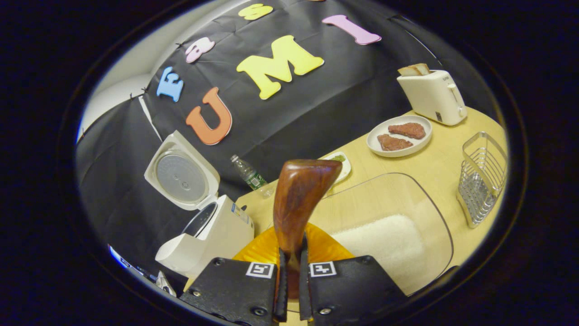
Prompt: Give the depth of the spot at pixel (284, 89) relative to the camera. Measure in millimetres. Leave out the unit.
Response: 551

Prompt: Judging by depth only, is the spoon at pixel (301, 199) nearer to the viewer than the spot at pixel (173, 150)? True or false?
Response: True

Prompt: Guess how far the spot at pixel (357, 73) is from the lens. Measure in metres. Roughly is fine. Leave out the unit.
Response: 0.44

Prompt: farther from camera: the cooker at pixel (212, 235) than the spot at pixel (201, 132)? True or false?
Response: False

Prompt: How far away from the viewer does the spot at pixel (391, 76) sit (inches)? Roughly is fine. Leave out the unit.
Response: 16

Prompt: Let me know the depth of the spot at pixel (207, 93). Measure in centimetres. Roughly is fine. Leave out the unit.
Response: 58

